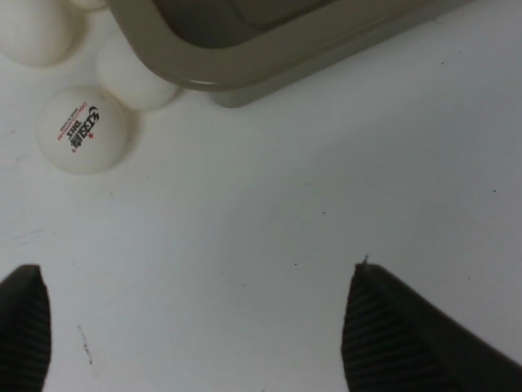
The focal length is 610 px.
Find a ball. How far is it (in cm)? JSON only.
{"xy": [81, 127], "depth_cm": 25.6}
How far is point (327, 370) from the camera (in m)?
0.247
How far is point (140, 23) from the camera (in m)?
0.215
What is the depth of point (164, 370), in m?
0.251
